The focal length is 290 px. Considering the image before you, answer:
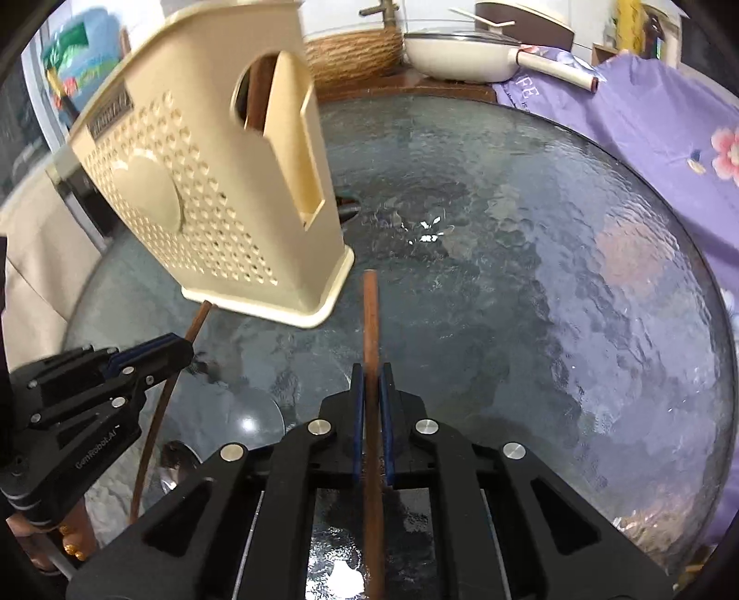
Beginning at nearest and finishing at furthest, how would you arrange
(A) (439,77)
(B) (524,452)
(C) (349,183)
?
1. (B) (524,452)
2. (C) (349,183)
3. (A) (439,77)

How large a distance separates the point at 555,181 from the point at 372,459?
279 mm

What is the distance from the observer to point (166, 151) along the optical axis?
0.073 metres

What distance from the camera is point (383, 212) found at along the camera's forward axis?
8.42 inches

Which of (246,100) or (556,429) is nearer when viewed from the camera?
(246,100)

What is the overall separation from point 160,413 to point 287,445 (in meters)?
0.125

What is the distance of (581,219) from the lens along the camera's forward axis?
18.2 centimetres

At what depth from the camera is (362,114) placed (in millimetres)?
388

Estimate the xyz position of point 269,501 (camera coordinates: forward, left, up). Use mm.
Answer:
(47, 22, -44)

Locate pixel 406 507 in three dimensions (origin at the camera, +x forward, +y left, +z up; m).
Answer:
(0.098, -0.016, -0.090)

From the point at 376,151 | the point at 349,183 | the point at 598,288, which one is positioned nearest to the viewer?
the point at 598,288

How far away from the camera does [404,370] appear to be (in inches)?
5.40

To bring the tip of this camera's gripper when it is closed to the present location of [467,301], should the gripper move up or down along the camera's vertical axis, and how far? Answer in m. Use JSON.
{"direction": "up", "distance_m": 0.035}

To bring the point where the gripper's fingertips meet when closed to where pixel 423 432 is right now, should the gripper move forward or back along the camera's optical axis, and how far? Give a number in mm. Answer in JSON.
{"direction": "back", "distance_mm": 55}

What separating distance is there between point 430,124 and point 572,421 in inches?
14.47

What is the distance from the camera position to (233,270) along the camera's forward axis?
13.6 cm

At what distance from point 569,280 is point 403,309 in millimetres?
112

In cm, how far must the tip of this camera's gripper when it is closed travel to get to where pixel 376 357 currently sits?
1.0

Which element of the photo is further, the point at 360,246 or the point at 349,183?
the point at 349,183

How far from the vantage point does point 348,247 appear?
18.5cm

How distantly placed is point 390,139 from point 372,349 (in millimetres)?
275

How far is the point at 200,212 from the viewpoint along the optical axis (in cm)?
10.1

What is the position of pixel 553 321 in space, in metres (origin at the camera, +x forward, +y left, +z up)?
(0.137, -0.104, -0.013)

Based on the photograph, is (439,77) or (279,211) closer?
(279,211)

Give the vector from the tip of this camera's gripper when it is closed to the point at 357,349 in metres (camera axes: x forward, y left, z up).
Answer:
(0.019, 0.007, 0.010)

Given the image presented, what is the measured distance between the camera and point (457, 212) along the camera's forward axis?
0.664 ft

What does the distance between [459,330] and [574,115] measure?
0.578 metres
